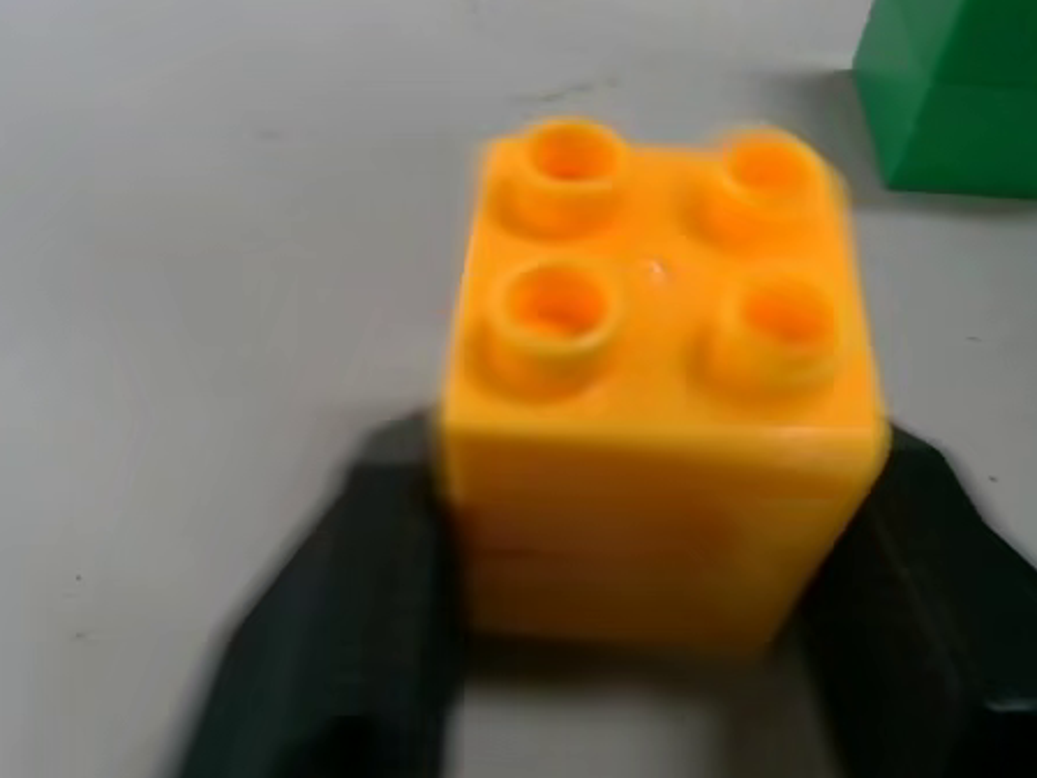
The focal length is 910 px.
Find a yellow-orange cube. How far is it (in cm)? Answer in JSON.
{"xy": [664, 423], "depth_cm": 6.8}
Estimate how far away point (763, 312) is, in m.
0.072
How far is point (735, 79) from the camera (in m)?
0.148
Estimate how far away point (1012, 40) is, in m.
0.116
